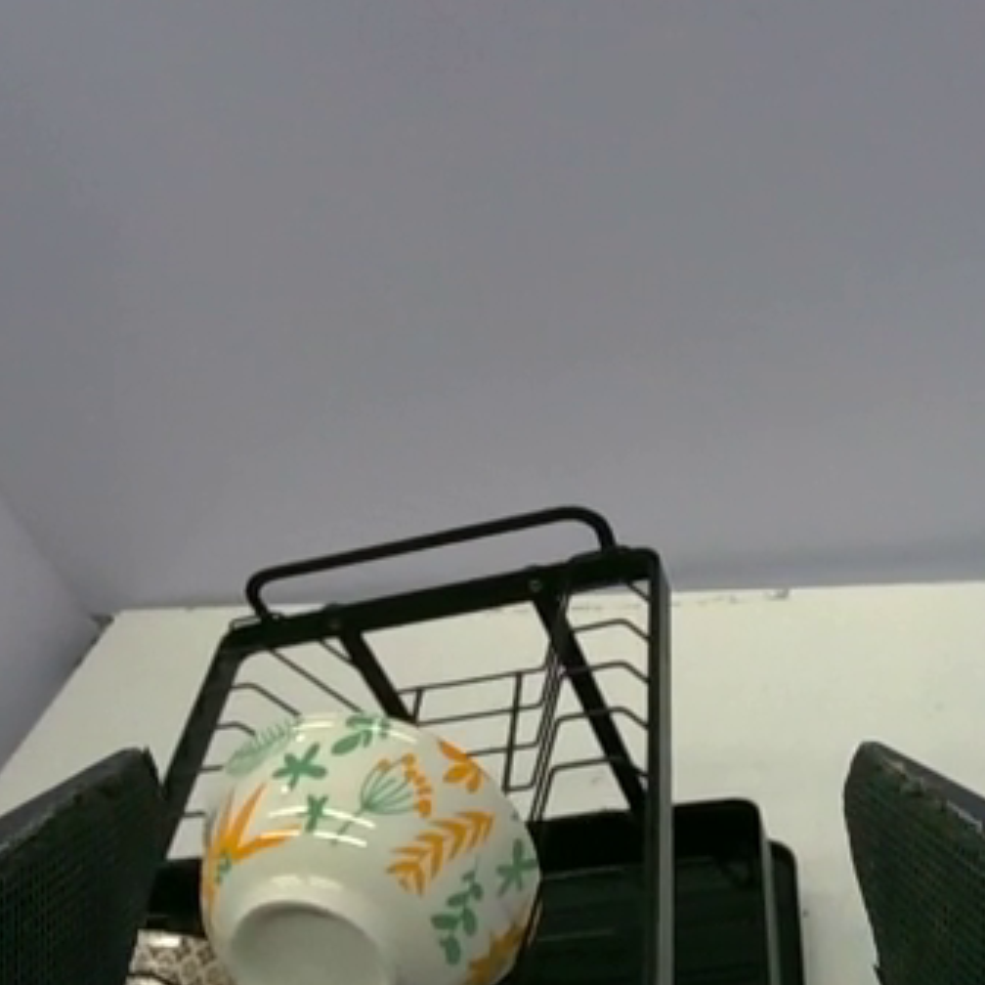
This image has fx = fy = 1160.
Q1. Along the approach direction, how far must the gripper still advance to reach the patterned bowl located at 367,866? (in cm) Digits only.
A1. 7.6

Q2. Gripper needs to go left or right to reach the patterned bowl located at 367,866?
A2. left

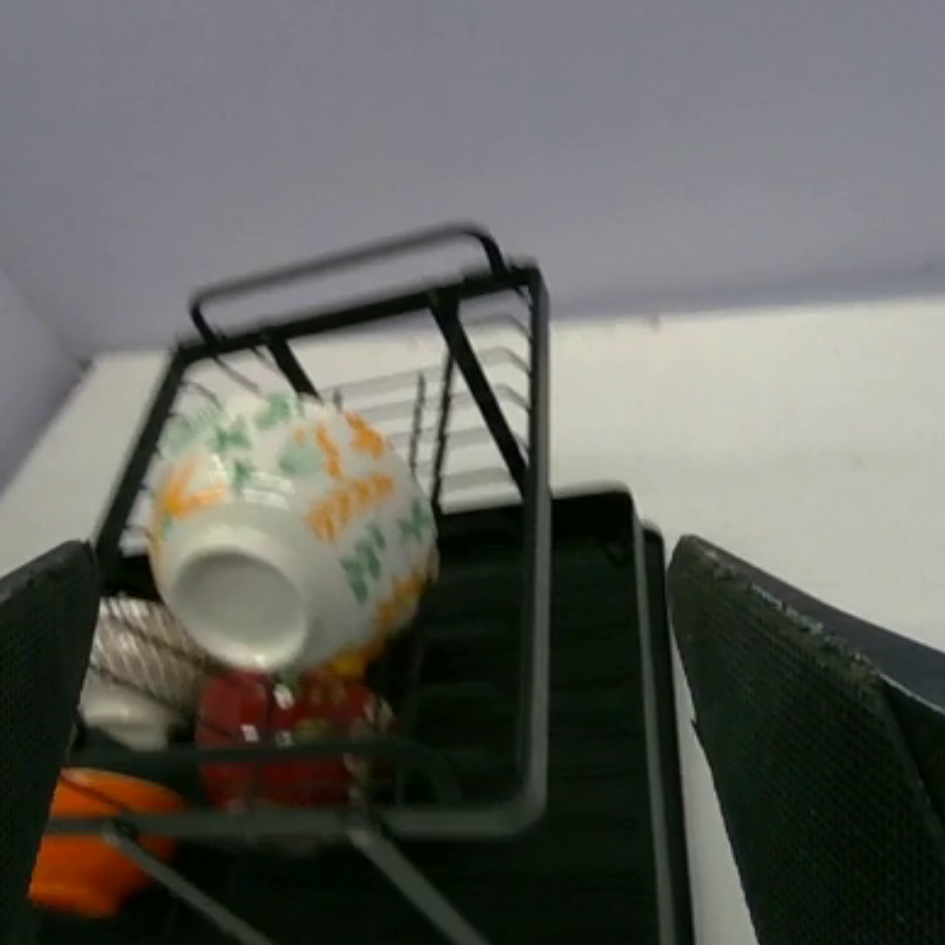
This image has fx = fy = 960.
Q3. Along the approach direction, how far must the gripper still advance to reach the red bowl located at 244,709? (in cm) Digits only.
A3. 12.4

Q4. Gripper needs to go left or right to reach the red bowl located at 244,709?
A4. left

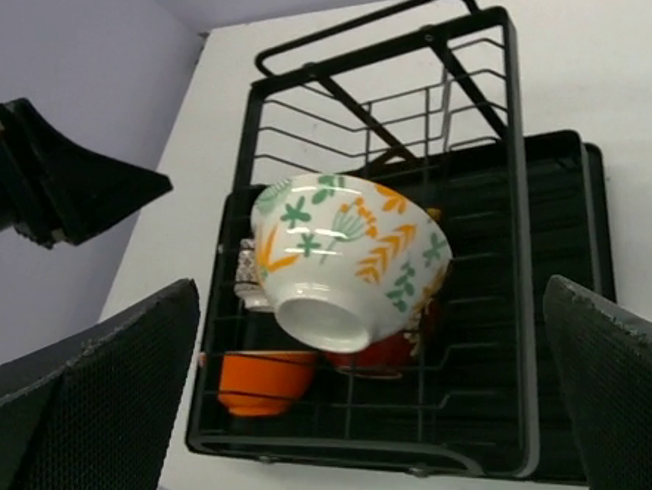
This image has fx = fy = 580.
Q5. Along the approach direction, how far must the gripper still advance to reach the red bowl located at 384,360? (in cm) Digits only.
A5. 12.5

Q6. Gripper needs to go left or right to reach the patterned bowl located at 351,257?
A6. left

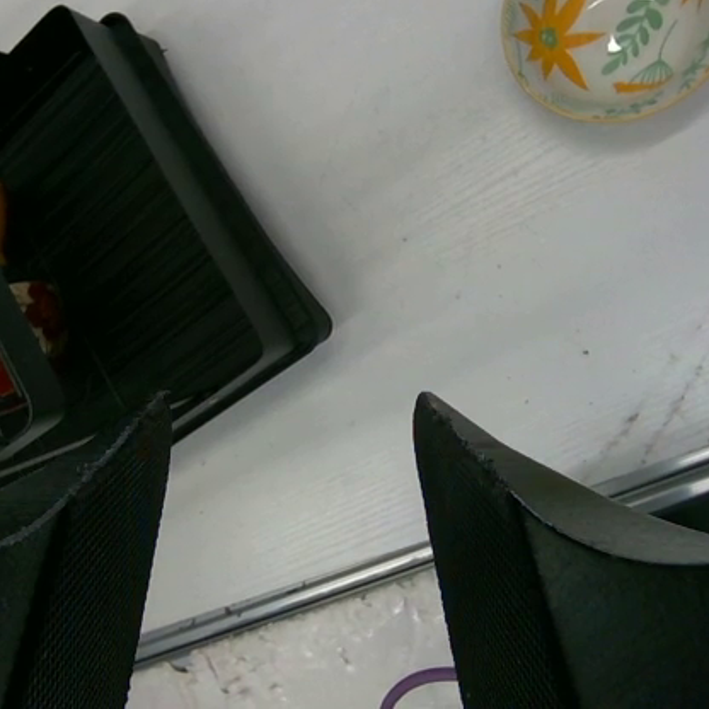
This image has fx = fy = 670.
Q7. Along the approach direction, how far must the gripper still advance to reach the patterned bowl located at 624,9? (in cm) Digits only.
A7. 30.7

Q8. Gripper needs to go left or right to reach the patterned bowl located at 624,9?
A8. right

